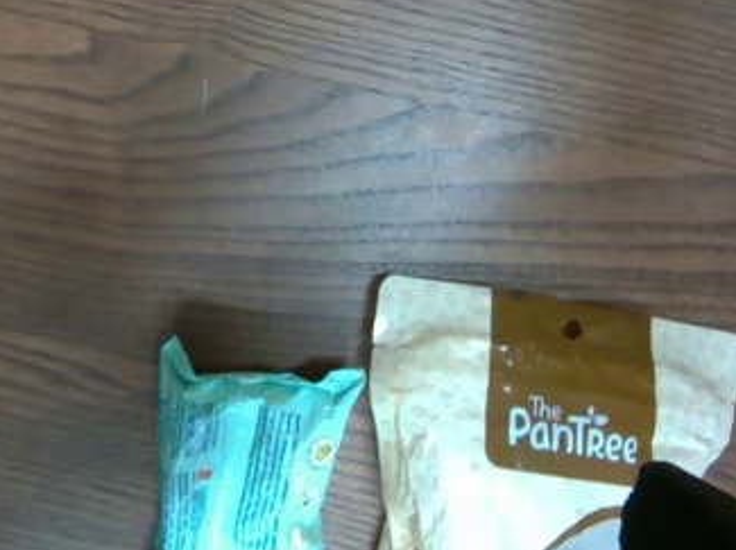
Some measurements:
Prompt: How much lateral travel brings the tool tip in line with the PanTree pouch at column 542, row 392?
Response: That's 10.3 cm right.

Prompt: What's the horizontal offset of the green packet from the tool tip in this view?
Response: 0.7 cm left.

Prompt: Please tell me the depth of the green packet as seen from the camera.
Response: 26.7 cm or so.

Prompt: What's the depth of the PanTree pouch at column 542, row 392 in this frame?
Response: 27.5 cm from the camera.

